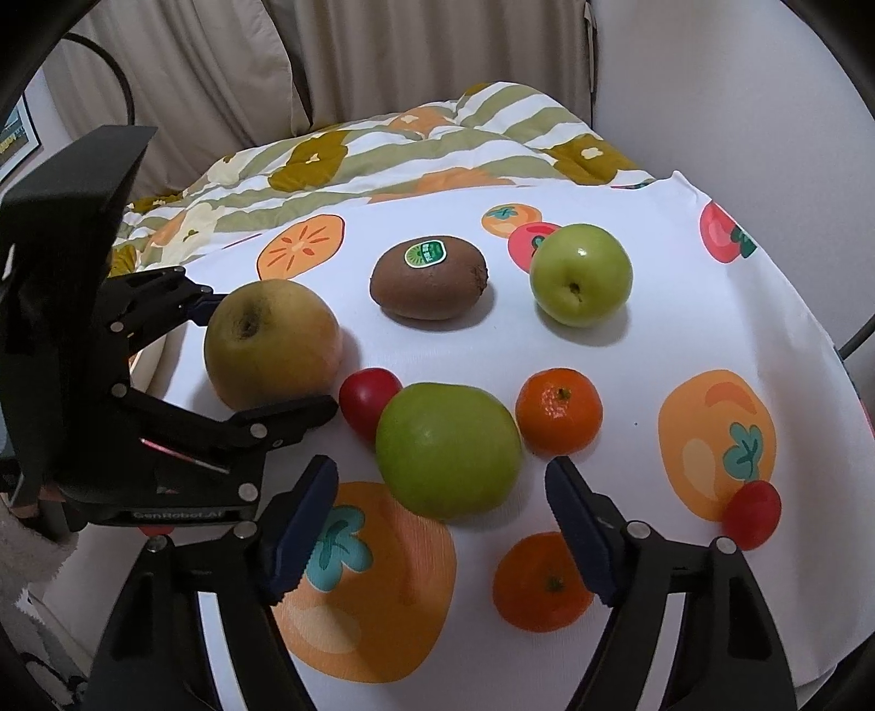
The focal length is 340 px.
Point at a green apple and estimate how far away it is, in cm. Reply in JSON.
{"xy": [448, 448], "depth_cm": 10.0}
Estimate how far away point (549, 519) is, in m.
0.126
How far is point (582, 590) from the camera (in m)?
0.087
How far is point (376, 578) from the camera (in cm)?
12.2
